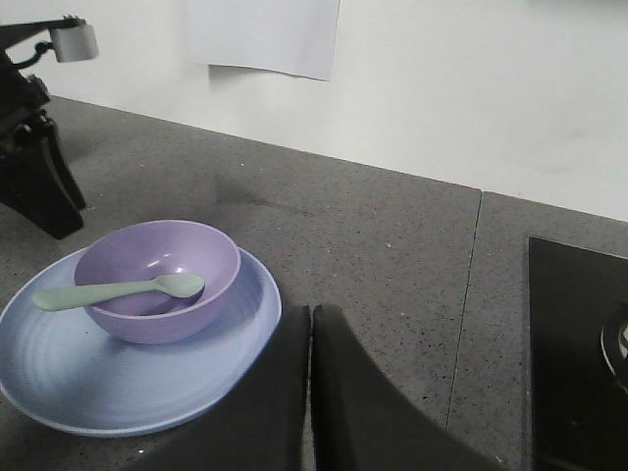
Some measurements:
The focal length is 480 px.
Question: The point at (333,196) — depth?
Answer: I'd say 63.0 cm.

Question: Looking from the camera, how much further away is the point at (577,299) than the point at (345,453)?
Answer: Roughly 41.9 cm.

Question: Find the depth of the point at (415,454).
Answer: About 6.1 cm from the camera.

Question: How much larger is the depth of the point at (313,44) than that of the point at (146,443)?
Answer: Around 32.1 cm deeper.

